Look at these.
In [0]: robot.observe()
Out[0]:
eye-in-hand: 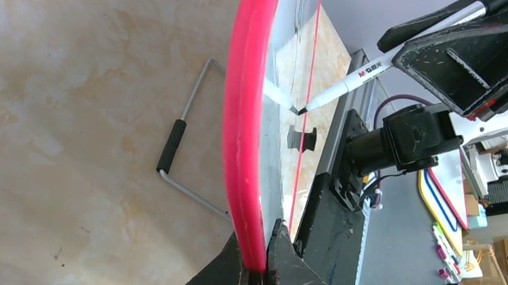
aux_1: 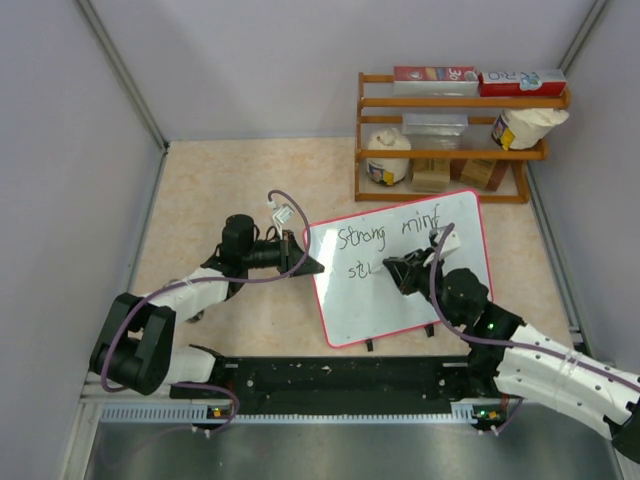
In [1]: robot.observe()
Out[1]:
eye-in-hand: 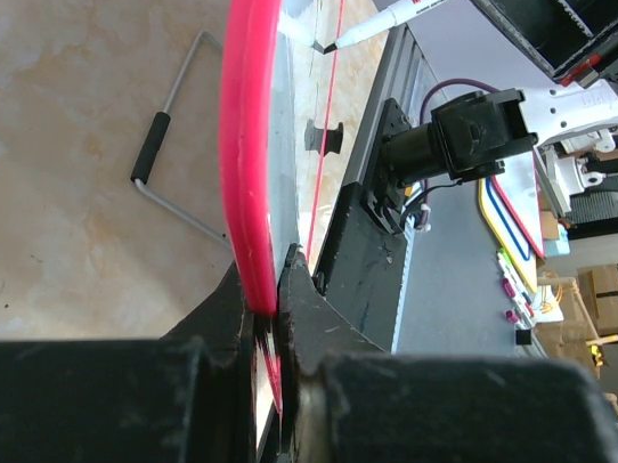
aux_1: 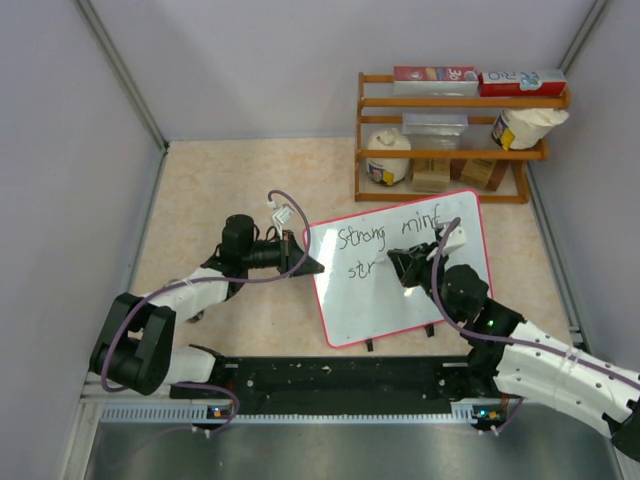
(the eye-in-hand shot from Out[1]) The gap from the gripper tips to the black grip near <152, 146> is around 7 inches.
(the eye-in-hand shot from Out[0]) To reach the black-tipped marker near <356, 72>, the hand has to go right.
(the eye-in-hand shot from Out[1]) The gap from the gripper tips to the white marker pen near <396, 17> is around 5 inches.
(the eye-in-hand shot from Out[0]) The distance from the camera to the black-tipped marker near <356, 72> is 8 inches.
